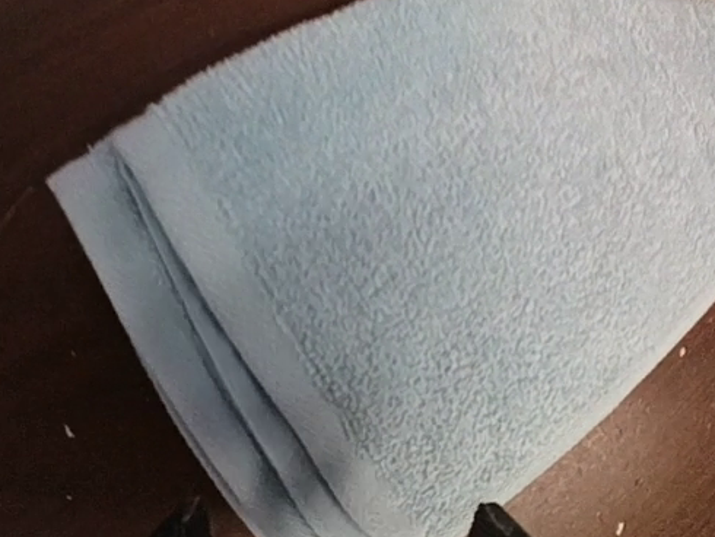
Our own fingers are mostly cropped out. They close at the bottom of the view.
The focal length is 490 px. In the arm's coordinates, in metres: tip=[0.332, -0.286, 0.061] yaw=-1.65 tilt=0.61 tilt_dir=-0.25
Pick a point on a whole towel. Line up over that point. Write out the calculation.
Whole towel: pixel (402, 242)
Spot straight below the gripper: (325, 489)
Error right in the image ≈ 0.021 m
Error up in the image ≈ 0.069 m
Image right, in the arm's axes = (cos(yaw), sin(yaw)) = (cos(-1.65), sin(-1.65)) = (-0.079, -0.997)
Image up, in the arm's axes = (-sin(yaw), cos(yaw)) = (0.997, -0.079)
Move = error right * image right + error up * image up = 0.021 * (-0.079, -0.997) + 0.069 * (0.997, -0.079) = (0.067, -0.026) m
New position = tip + move = (0.332, -0.286) + (0.067, -0.026) = (0.399, -0.312) m
Distance to move = sqrt(0.067^2 + (-0.026)^2) = 0.072 m
Lined up to begin with (within 0.02 m)? 0.072 >= 0.02, so no
